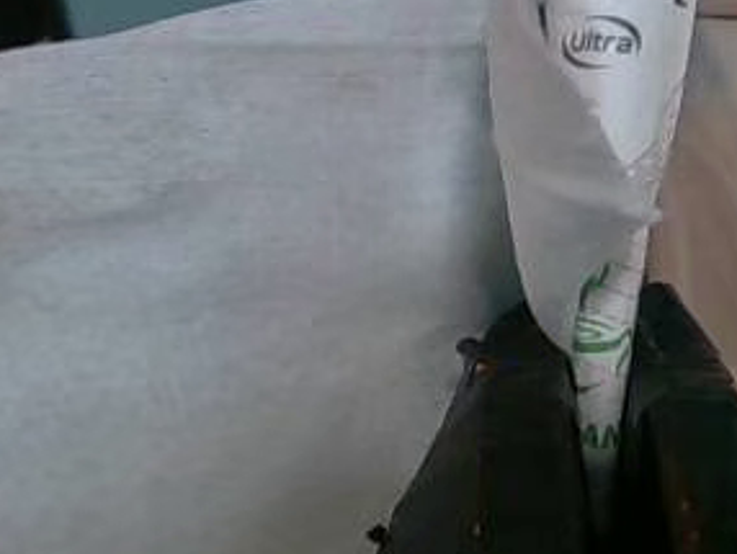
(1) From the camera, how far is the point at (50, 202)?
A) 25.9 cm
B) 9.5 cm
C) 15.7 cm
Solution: B
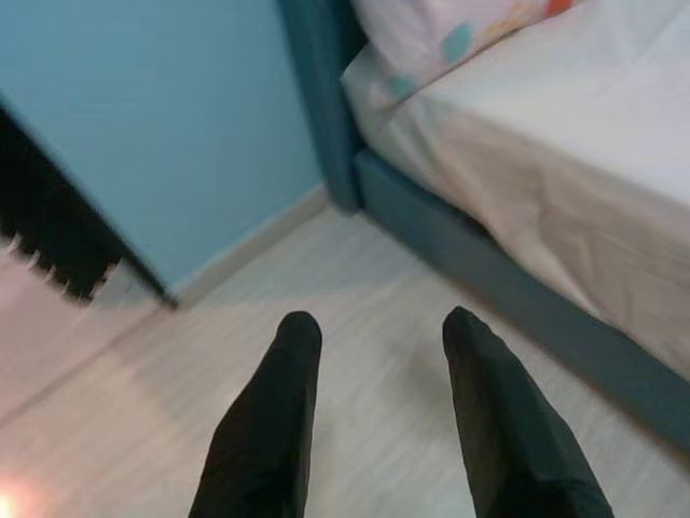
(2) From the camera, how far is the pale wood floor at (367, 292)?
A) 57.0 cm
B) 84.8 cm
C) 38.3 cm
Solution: B
